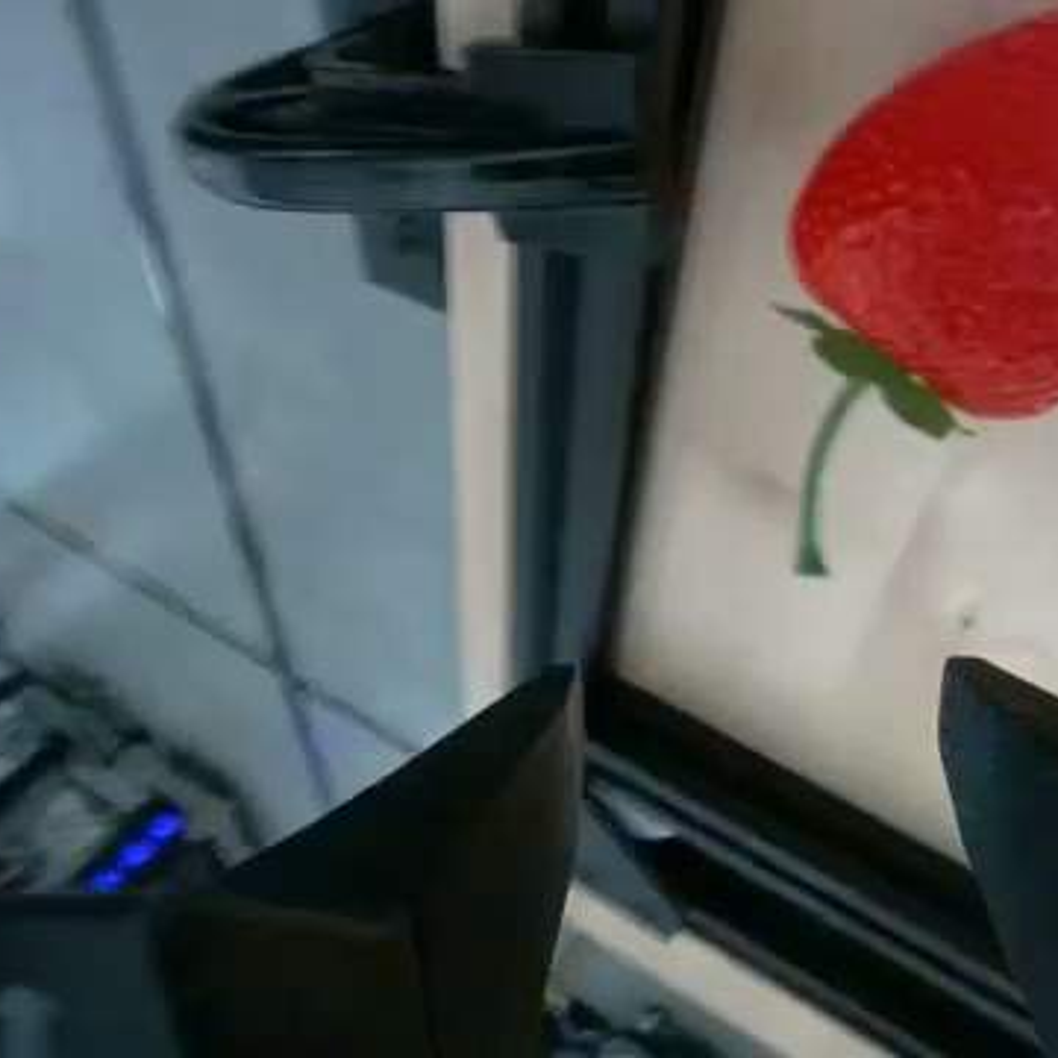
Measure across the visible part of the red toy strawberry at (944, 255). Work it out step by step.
Physical size: about 3.8 cm
Edge pixels: (851, 123), (1051, 407)
Size in the image = sqrt((1051 - 851)^2 + (407 - 123)^2) = 347 px
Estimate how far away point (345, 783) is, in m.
3.016
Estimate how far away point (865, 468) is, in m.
0.160
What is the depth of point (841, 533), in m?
0.172
